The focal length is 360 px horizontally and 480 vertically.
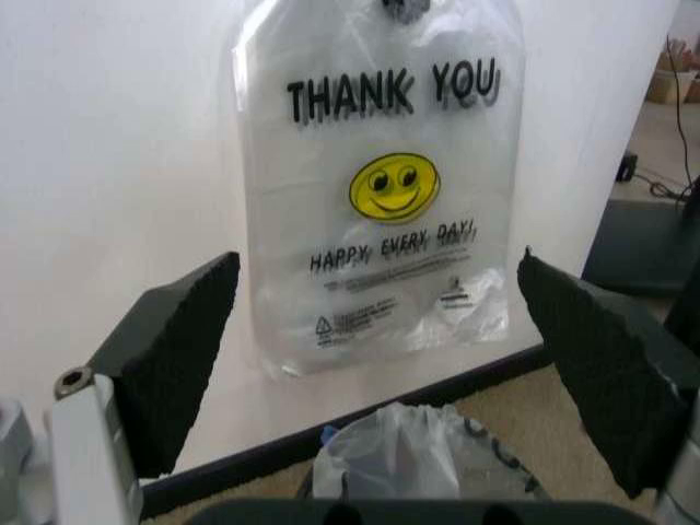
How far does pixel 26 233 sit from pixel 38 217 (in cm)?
1.7

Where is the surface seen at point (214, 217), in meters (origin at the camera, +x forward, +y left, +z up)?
(0.389, 0.148, 0.039)

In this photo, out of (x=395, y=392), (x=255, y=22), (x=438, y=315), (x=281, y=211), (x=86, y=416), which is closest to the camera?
(x=86, y=416)

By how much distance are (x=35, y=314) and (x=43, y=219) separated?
8.2 centimetres

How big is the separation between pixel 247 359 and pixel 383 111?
0.298 m

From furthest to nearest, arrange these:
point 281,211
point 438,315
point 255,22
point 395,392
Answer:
point 395,392 → point 438,315 → point 281,211 → point 255,22

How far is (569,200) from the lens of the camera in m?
0.624

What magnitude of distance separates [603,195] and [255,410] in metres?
0.675

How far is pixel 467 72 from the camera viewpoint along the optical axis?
0.392m

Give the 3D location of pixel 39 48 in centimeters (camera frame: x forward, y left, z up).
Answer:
(28.5, 25.1, 13.1)

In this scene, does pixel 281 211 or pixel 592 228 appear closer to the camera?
pixel 281 211

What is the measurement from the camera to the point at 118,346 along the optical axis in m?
0.079

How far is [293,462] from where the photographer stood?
585 millimetres

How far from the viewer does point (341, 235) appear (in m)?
0.416

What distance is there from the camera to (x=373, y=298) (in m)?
0.449

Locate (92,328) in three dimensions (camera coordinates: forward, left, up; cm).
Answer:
(38.4, 28.1, -5.3)

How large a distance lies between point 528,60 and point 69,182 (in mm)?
546

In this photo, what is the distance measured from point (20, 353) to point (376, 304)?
38.9cm

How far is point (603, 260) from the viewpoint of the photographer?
1.031 metres

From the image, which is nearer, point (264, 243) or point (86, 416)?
point (86, 416)

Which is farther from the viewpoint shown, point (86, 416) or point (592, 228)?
point (592, 228)

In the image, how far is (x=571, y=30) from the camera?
48.7cm

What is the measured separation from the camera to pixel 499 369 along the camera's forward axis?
0.737 metres
